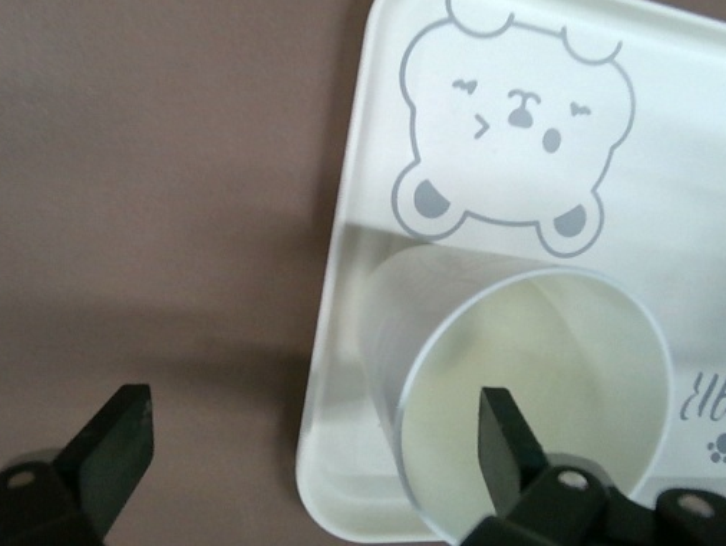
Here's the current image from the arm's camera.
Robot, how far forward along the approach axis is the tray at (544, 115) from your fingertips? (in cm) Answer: 6
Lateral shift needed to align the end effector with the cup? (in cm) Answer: right 9
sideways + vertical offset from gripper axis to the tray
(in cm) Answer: right 9 / up 9
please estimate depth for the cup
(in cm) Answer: 19
